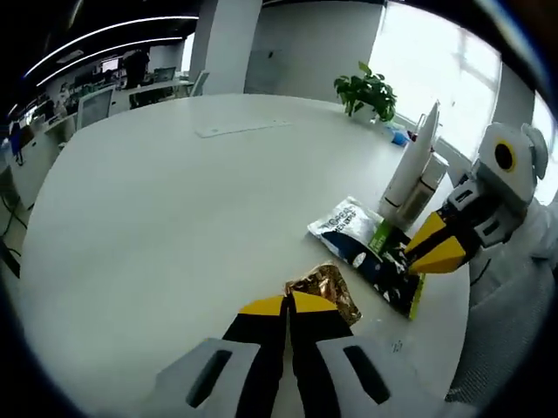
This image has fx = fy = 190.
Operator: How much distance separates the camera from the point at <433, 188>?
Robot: 18.0 cm
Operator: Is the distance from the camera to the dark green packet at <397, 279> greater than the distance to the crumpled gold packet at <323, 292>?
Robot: Yes
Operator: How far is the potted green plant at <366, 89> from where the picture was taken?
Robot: 71.9 cm
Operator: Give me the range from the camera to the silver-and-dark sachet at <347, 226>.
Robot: 21.2 cm
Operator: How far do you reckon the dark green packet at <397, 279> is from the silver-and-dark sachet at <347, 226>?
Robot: 8.9 cm
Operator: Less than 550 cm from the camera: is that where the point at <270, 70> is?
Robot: Yes
